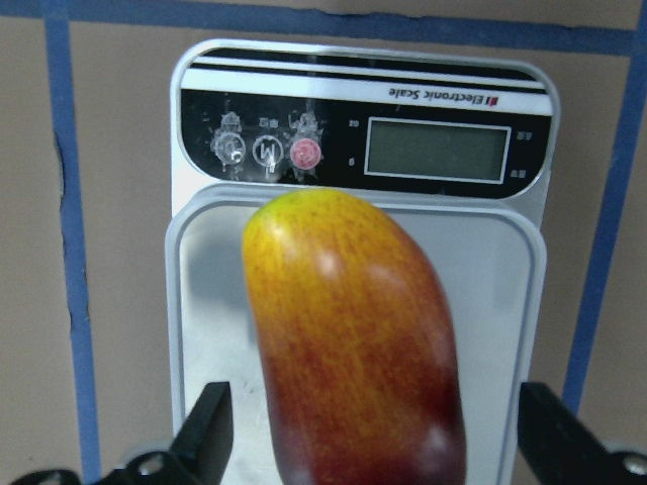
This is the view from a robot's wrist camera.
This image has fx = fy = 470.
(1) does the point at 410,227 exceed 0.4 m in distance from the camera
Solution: No
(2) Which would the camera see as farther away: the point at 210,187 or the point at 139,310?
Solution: The point at 139,310
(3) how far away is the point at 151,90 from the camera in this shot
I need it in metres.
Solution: 0.195 m
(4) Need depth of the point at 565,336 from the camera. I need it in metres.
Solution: 0.223 m
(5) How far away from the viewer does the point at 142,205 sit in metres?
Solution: 0.206 m
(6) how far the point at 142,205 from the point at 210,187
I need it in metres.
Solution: 0.043 m
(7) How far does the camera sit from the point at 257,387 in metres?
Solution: 0.190 m
